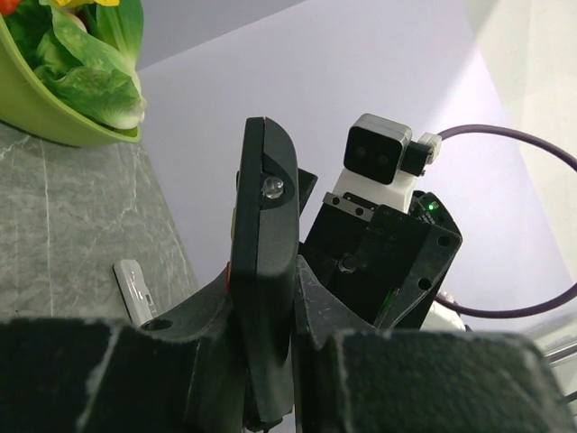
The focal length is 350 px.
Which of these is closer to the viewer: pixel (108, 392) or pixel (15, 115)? pixel (108, 392)
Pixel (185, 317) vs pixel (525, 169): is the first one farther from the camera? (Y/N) N.
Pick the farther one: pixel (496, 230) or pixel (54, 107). pixel (496, 230)
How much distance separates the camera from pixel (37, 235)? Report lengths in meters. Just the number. 0.372
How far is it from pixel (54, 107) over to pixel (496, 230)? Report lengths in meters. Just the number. 0.923
